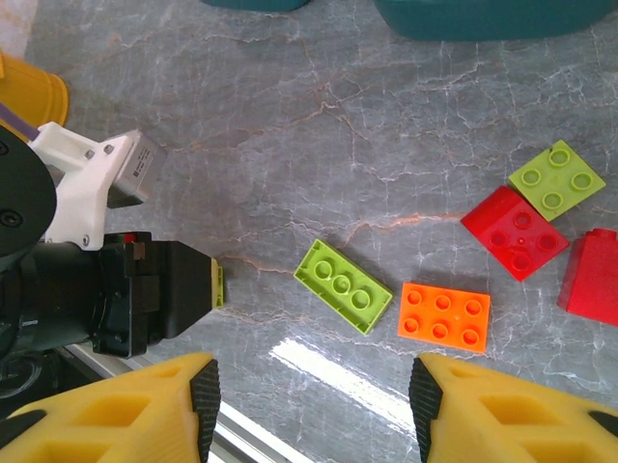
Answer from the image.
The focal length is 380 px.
**If I poke the right side of the orange lego located at x=447, y=317, as seen in the image, does it move closer to the green brick located at x=340, y=284? Format: JSON**
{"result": "yes"}

**If the orange lego located at x=447, y=317 had been mistakenly moved to exactly where the green brick located at x=340, y=284 is, which way would it need to go back in the image, right or left? Format: JSON**
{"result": "right"}

